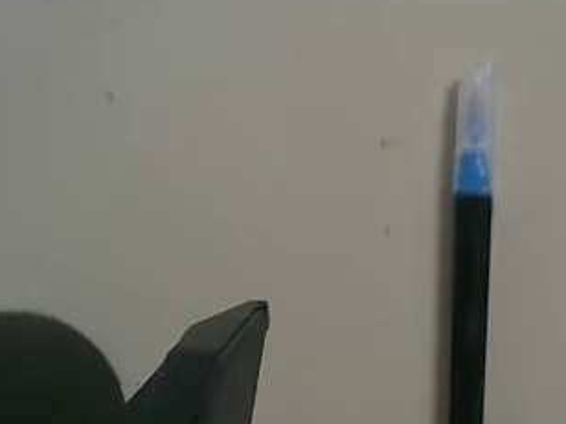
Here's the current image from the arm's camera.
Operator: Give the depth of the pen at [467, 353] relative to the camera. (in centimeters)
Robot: 18.6 cm
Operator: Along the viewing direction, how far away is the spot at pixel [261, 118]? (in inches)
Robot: 8.4 in
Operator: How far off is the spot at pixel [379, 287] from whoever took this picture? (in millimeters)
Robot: 201 mm
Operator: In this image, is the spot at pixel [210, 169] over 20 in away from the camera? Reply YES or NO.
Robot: NO
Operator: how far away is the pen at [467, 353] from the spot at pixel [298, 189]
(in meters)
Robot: 0.066 m
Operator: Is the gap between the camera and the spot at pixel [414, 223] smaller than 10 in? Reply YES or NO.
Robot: YES
